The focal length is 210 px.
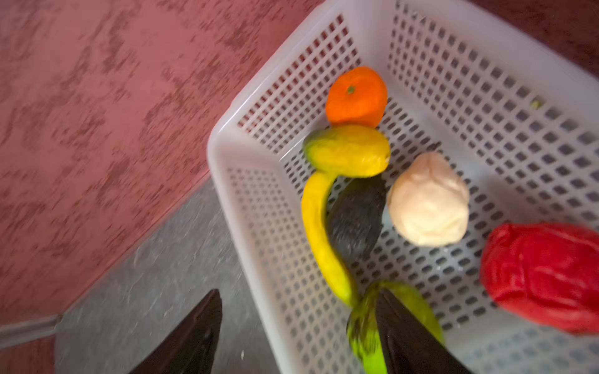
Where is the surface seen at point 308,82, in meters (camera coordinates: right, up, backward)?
(0.016, 0.117, -0.264)

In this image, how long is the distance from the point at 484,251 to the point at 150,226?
1.885ft

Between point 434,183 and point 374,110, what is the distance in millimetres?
96

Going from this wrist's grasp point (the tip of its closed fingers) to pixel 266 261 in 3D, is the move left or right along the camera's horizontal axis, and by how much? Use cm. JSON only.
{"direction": "left", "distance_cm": 2.9}

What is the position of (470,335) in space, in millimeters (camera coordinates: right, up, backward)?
(161, -132, -192)

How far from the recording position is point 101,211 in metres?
0.39

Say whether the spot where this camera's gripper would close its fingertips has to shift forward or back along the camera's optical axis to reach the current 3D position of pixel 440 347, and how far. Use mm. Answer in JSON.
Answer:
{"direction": "back", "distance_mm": 32}

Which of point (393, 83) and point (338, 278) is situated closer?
point (338, 278)

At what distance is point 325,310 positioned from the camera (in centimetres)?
22.3

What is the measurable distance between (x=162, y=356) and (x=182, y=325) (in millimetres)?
11

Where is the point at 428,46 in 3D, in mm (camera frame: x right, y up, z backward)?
(121, 115, -191)

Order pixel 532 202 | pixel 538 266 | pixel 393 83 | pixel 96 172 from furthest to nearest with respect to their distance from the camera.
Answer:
pixel 96 172
pixel 393 83
pixel 532 202
pixel 538 266

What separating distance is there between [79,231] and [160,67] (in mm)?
370

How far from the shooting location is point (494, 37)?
14.2cm

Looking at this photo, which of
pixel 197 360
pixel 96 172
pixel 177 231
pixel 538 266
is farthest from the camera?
pixel 177 231

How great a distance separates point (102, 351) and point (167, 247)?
0.978ft

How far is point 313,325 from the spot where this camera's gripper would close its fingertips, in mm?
135

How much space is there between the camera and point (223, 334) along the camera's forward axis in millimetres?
333

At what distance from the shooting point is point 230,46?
272 millimetres

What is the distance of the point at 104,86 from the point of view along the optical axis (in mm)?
240

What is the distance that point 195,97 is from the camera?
303 mm

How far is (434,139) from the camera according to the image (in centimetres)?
23.7

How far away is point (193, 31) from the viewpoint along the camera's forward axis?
24.0 cm

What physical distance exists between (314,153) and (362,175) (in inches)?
2.47

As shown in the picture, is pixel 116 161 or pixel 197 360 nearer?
pixel 197 360

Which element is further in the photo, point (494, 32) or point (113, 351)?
point (113, 351)

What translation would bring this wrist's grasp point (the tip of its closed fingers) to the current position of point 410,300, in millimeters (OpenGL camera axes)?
(97, -43, -81)
